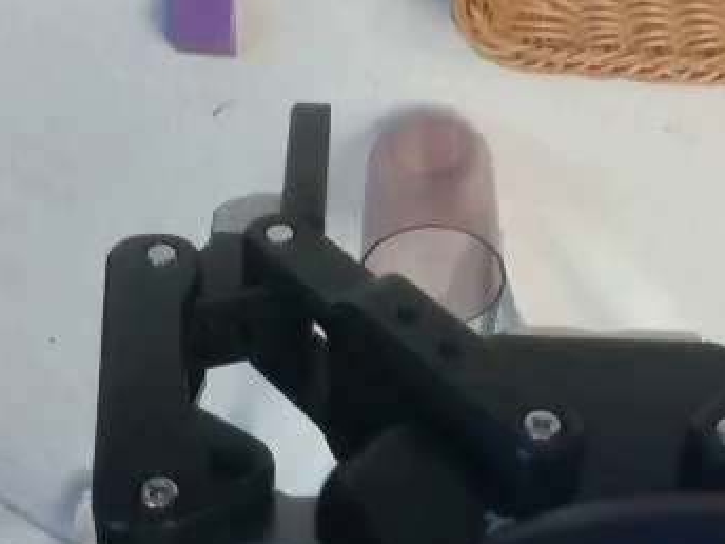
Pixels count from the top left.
Is the cup at (433, 214) less than 30 centimetres out from the lens? (Y/N) N
what depth is the block at (201, 1) at
Use centimeters. 58.6 centimetres
I'm trying to tell which is farther from the camera, the spot at (57, 454) or the spot at (51, 76). The spot at (57, 454)
From this vantage point, how far off is the spot at (285, 83)? Use centimeters. 63.9 centimetres
How much distance lies between the spot at (445, 176) and the cup at (433, 214), point to point? Use centimeters. 4.4 centimetres
